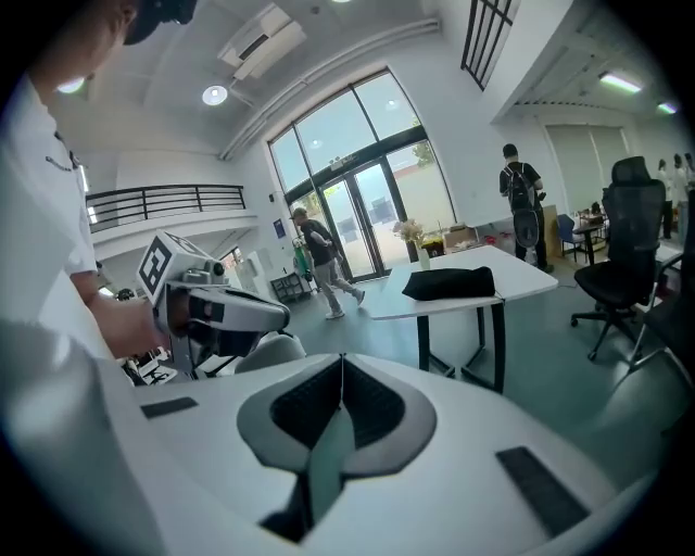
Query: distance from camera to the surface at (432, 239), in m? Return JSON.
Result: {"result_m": 2.826}
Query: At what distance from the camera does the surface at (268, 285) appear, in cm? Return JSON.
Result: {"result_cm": 421.8}
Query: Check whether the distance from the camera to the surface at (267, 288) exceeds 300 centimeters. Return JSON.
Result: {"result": true}
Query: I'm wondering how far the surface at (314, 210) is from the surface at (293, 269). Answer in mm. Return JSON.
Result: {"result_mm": 1607}
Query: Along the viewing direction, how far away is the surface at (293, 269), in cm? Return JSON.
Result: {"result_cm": 414.9}
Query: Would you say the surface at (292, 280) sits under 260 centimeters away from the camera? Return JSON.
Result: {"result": false}
